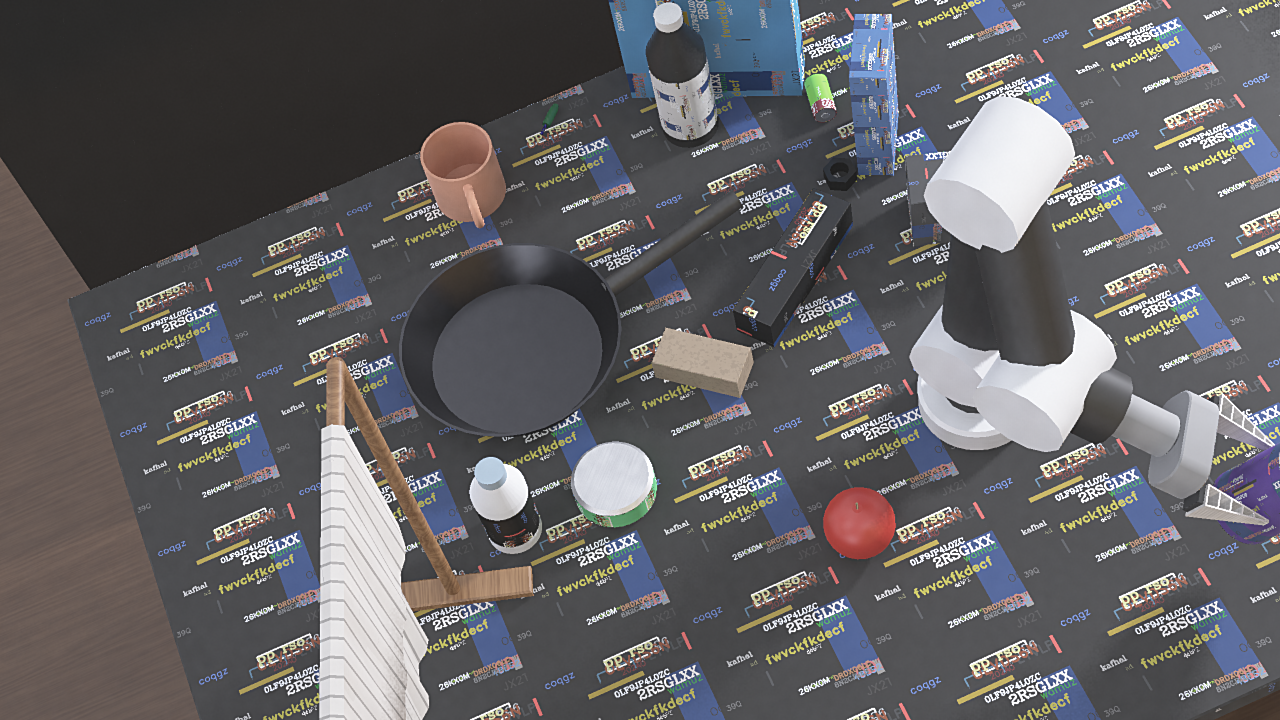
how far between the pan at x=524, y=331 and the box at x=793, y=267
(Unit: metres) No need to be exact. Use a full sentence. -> The direct distance between the pan at x=524, y=331 and the box at x=793, y=267 works out to 0.3 m.
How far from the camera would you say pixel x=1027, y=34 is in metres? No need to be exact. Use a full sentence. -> In this image, the depth of pixel x=1027, y=34 is roughly 2.4 m.
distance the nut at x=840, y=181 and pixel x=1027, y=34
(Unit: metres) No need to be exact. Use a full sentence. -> The Euclidean distance from the nut at x=840, y=181 to pixel x=1027, y=34 measures 0.3 m.
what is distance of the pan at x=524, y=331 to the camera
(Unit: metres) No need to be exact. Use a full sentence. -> The pan at x=524, y=331 lies at roughly 2.3 m from the camera.
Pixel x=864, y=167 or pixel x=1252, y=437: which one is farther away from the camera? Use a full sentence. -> Between pixel x=864, y=167 and pixel x=1252, y=437, the more distant from the lens is pixel x=864, y=167.
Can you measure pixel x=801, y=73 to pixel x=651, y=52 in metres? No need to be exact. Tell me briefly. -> Pixel x=801, y=73 and pixel x=651, y=52 sit about 0.2 m from each other.
